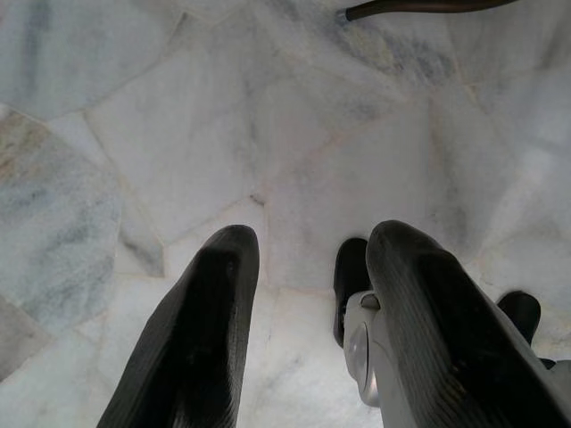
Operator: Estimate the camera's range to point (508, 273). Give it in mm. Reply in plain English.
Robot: The photo places point (508, 273) at a depth of 644 mm.
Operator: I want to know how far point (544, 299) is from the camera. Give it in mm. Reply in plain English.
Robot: The estimated depth of point (544, 299) from the camera is 639 mm.
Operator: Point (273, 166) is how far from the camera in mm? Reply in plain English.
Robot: The distance from the camera to point (273, 166) comes out to 664 mm.
